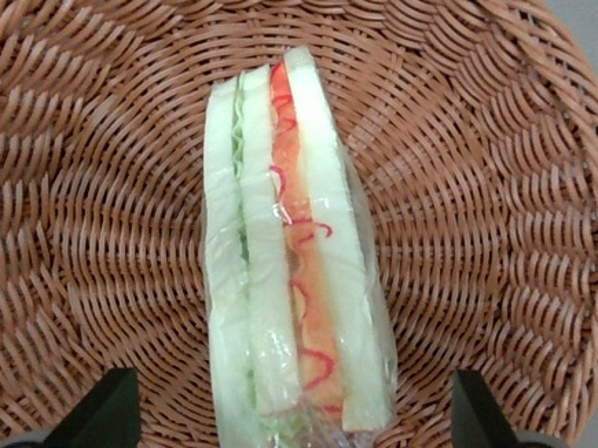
1. Up or down from the gripper's aim in the wrist cam: how far to the wedge located at (292, 285)? No need to be exact.
30 mm up.
